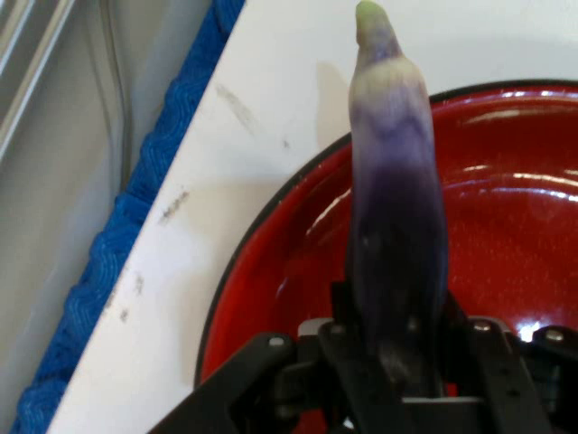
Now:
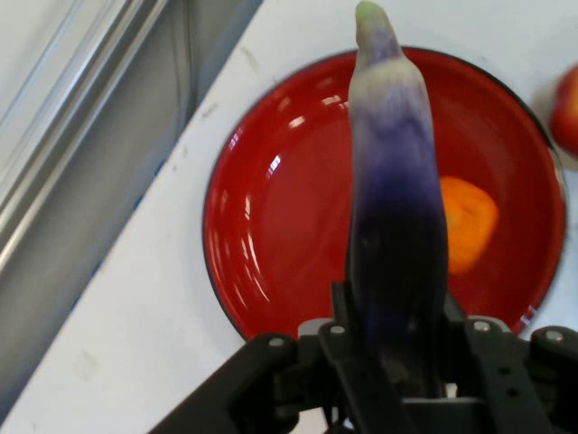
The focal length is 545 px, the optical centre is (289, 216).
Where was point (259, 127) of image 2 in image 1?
[277, 239]
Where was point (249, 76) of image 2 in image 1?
[238, 134]
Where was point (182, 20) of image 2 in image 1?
[101, 23]
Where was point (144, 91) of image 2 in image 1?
[57, 131]
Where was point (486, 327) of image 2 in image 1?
on the gripper
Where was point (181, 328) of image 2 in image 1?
out of view
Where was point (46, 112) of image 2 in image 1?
out of view
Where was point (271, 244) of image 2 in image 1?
out of view
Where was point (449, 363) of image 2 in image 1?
on the gripper
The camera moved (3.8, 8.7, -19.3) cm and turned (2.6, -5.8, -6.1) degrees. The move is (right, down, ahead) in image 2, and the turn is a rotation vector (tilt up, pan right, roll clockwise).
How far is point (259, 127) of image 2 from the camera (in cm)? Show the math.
In image 1: (277, 239)
Lens distortion: small
Corrected for the turn = (277, 239) rotated by (-2.6, 5.8, 6.1) degrees = (328, 265)
Parallax in y = 265 - 127 = 138 px
Pixels from centre = 265 - 216 = 49 px
Depth = (focal length * move down - pixels from centre * move ahead) / parallax = (545 * 8.7 - 49 * (-19.3)) / 138 = (4741.5 - (-945.7)) / 138 = 5687.2 / 138 = 41.2 cm
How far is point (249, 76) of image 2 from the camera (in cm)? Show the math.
In image 1: (238, 134)
Lens distortion: small
Corrected for the turn = (238, 134) rotated by (-2.6, 5.8, 6.1) degrees = (301, 157)
Parallax in y = 157 - 76 = 81 px
Pixels from centre = 157 - 216 = -59 px
Depth = (focal length * move down - pixels from centre * move ahead) / parallax = (545 * 8.7 - (-59) * (-19.3)) / 81 = (4741.5 - 1138.7) / 81 = 3602.8 / 81 = 44.5 cm
